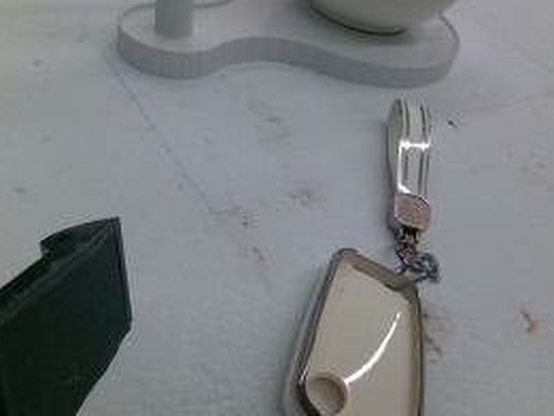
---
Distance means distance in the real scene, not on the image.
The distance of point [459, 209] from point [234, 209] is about 113 millimeters.
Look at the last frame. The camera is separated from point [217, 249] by 179 millimeters.
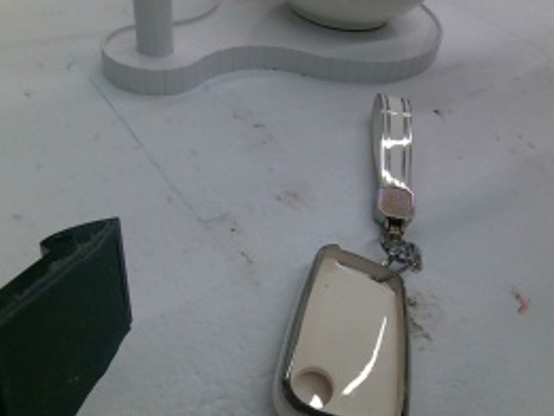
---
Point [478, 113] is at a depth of 288 millimeters.
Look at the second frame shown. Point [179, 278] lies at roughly 177 millimeters from the camera.
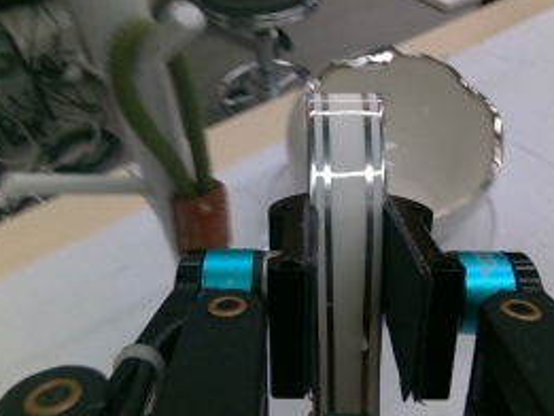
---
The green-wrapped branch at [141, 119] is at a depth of 152 millimeters.
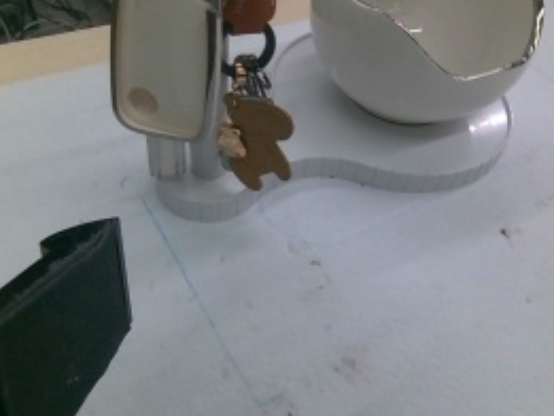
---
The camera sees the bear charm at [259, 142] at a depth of 219 millimeters.
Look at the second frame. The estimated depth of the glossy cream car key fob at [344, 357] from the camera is 148 millimeters.
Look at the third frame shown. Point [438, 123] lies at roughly 315 millimeters from the camera.
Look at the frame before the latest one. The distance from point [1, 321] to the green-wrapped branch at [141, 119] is 237 millimeters.
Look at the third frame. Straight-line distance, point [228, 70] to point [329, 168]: 1760 millimeters.
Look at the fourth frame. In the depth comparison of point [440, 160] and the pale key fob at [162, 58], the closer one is the pale key fob at [162, 58].
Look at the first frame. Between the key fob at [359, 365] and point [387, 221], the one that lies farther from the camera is point [387, 221].
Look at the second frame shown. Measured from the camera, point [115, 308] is 86 millimeters away.
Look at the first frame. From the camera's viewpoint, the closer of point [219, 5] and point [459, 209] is point [459, 209].
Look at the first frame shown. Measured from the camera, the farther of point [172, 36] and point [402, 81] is point [402, 81].
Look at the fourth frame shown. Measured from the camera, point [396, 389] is 199 millimeters away.
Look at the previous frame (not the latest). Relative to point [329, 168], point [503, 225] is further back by 238 millimeters.
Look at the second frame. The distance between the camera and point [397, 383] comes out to 142 millimeters.
